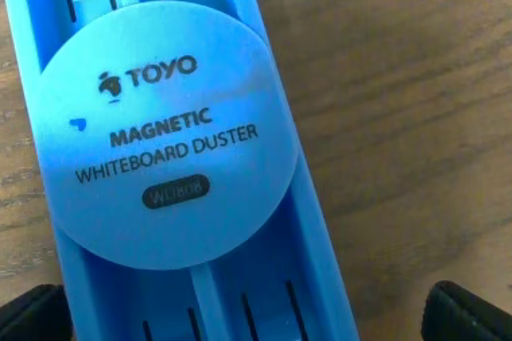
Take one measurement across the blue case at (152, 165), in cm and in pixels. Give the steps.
Actual size ≈ 4.9 cm
Endpoints: (46, 190), (295, 132)
Apparent size = sqrt((295 - 46)^2 + (190 - 132)^2) = 256 px
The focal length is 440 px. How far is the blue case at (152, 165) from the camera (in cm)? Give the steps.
Depth = focal length * actual size / apparent size = 440 * 4.9 / 256 = 8.4 cm
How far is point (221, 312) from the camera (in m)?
0.084
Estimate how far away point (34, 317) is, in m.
0.081
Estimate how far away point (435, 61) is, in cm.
11.6
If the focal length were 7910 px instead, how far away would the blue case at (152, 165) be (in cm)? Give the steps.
Depth = focal length * actual size / apparent size = 7910 * 4.9 / 256 = 151.4 cm
